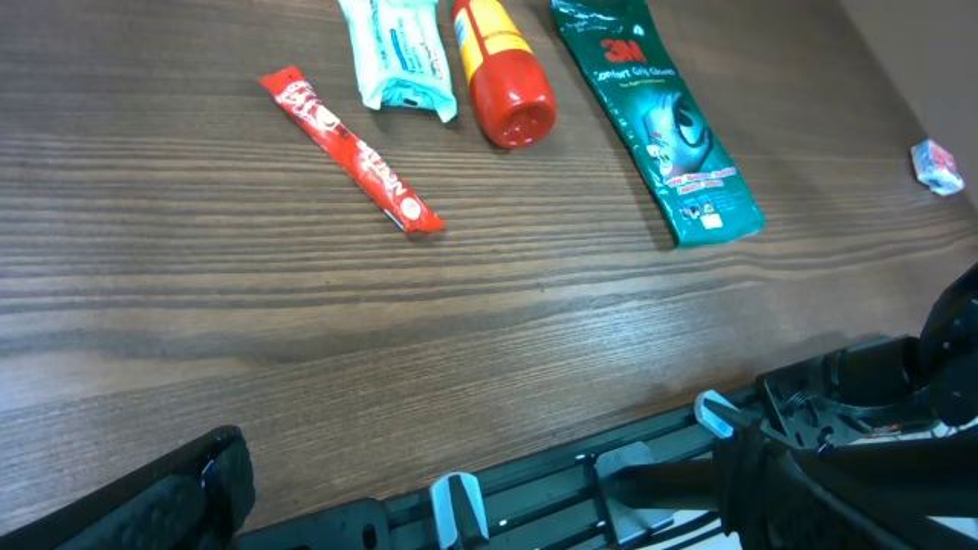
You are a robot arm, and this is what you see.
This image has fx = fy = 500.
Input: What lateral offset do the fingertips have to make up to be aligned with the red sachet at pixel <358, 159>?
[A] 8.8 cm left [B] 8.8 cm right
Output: A
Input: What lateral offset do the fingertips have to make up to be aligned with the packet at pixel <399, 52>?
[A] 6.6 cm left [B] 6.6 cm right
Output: A
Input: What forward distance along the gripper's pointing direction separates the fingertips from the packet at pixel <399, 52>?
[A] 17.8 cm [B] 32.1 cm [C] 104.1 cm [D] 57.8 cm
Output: B
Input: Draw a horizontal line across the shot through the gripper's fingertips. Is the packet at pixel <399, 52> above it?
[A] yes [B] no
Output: A
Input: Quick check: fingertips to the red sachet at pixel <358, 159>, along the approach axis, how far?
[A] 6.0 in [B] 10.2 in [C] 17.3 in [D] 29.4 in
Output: B
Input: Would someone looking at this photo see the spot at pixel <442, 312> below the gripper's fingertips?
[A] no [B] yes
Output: A
